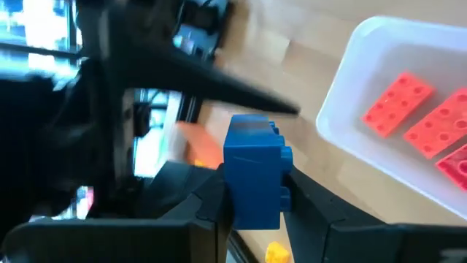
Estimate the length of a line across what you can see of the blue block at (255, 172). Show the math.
Physical size: about 2.2 cm
Opposite edges: (224, 172), (287, 172)
Apparent size = 287 - 224 = 63 px
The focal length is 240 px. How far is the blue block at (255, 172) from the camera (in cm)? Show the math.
Depth = focal length * physical size / apparent size = 240 * 2.2 / 63 = 8.4 cm
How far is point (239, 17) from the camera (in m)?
0.480
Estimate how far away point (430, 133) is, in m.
0.225
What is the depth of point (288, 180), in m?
0.089
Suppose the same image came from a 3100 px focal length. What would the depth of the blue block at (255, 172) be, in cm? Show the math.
Depth = focal length * physical size / apparent size = 3100 * 2.2 / 63 = 108.3 cm
